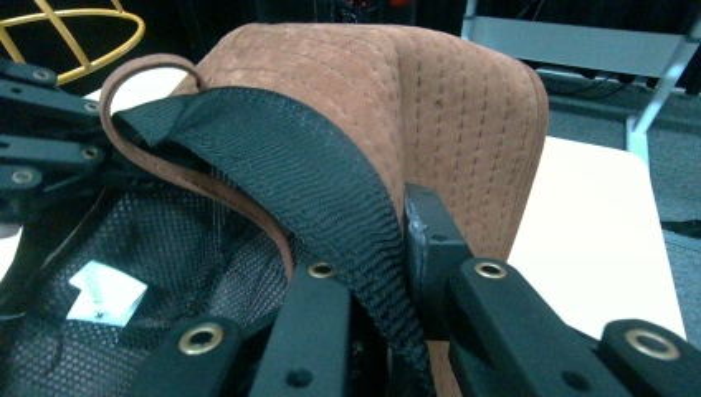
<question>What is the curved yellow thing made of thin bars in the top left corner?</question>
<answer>It looks like part of a yellow wire frame or wire basket.</answer>
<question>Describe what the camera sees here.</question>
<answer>Black gripper fingers with brass-coloured rivets are up against a brown, stitched fabric item with a black band and a thin brown strap. Black mesh is visible at the lower left, and the item is over a white surface. Behind it are a yellow wire object, a pale metal frame and a grey-blue carpet.</answer>
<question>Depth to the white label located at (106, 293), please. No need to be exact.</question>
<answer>About 14 centimeters.</answer>
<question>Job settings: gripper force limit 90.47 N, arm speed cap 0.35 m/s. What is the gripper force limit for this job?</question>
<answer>The gripper force limit is 90.47 N.</answer>
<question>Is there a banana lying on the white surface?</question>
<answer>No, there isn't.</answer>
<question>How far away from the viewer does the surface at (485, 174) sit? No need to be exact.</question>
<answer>About 15 centimeters.</answer>
